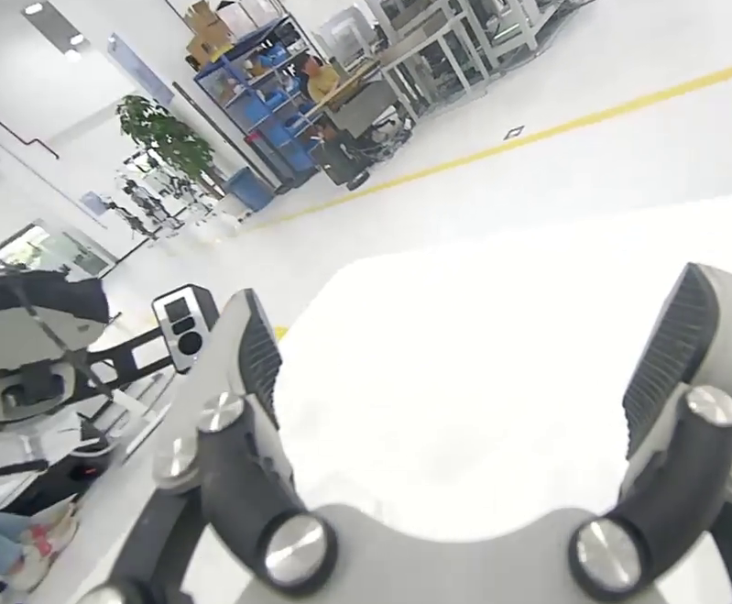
<question>Assess if point column 271, row 365 is at a larger distance from the camera than point column 105, row 207. Answer yes or no.</question>
<answer>no</answer>
<question>How much distance separates the camera from point column 217, row 10?</question>
<answer>The depth is 4.66 m.</answer>
<question>Does point column 267, row 13 fall at a range of less than 3 m from the camera? Answer yes or no.</question>
<answer>no</answer>
<question>How far from point column 217, row 10 is point column 660, row 49?</question>
<answer>4.64 m</answer>
<question>Please determine whether point column 700, row 11 is closer to the camera than point column 722, row 181. Answer yes or no.</question>
<answer>no</answer>
<question>Tell me how far it is between point column 105, row 207 and point column 267, row 13.</question>
<answer>Around 3.45 m, point to point.</answer>
<question>Is the gap between the camera and point column 660, row 49 smaller than 3 m? Answer yes or no.</question>
<answer>yes</answer>
